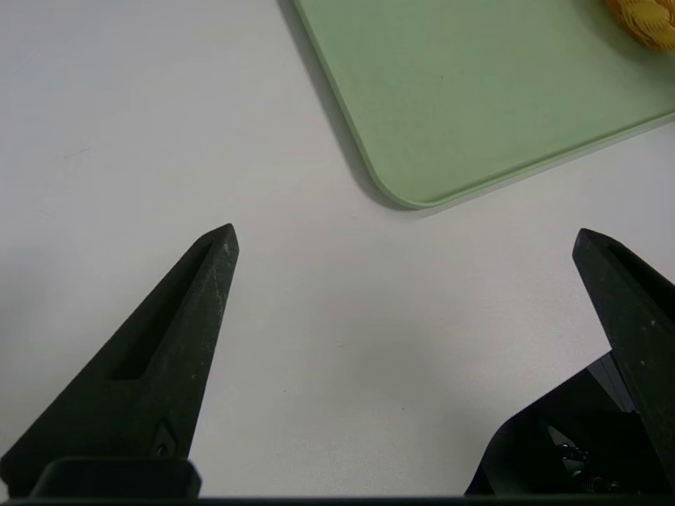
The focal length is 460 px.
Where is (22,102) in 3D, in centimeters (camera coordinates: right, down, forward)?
(-16.0, -7.6, 24.1)

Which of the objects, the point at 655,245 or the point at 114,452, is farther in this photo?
the point at 655,245

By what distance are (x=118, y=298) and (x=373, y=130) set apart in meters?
0.18

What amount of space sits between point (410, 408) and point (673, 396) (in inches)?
7.63

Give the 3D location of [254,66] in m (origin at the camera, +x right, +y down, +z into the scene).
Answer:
(-0.051, -0.115, 0.283)

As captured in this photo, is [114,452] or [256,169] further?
[256,169]

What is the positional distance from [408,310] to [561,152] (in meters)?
0.18

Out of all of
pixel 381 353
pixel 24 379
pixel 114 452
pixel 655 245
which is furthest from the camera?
pixel 655 245

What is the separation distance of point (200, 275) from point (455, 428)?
0.22 meters

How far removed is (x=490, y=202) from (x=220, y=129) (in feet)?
0.60

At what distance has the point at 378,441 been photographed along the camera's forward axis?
0.25 metres

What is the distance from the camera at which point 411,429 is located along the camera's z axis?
259 mm

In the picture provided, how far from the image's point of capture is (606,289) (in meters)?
0.10

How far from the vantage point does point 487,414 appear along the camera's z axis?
274 millimetres

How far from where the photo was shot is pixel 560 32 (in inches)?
14.43

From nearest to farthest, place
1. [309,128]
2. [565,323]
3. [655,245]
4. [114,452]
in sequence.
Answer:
[114,452], [309,128], [565,323], [655,245]

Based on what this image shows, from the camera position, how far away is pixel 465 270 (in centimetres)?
29.3

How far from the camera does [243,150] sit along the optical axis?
0.27 m

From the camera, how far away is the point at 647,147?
37.0 cm

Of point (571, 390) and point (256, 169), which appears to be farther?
point (571, 390)

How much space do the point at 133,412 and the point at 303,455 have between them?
18.8 cm

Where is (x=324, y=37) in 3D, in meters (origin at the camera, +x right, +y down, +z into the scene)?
(-0.008, -0.142, 0.300)

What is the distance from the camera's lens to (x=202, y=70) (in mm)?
273
